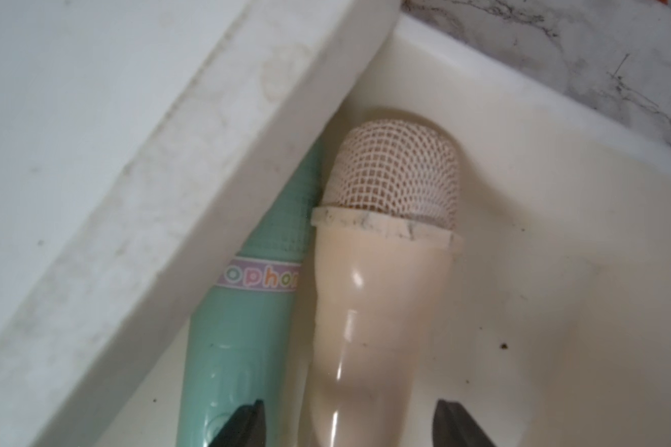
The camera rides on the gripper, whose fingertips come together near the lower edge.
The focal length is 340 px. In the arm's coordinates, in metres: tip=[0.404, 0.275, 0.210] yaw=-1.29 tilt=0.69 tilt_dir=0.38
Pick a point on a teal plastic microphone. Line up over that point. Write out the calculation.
Teal plastic microphone: at (240, 318)
Going straight down, the gripper lands at: (342, 424)
Error right in the picture: about -0.031 m
Error up in the picture: about 0.028 m
Picture right, in the arm's axes = (cos(yaw), sin(yaw)) = (cos(-1.29), sin(-1.29)) = (0.277, -0.961)
Picture up, in the arm's axes = (-sin(yaw), cos(yaw)) = (0.961, 0.277)
Move = error right * picture right + error up * picture up = -0.031 * (0.277, -0.961) + 0.028 * (0.961, 0.277) = (0.018, 0.038) m
Target = tip + move = (0.404, 0.275) + (0.018, 0.038) = (0.422, 0.313) m
Distance to move = sqrt(0.018^2 + 0.038^2) = 0.042 m
Lined up before the move (within 0.02 m)? 0.042 >= 0.02, so no
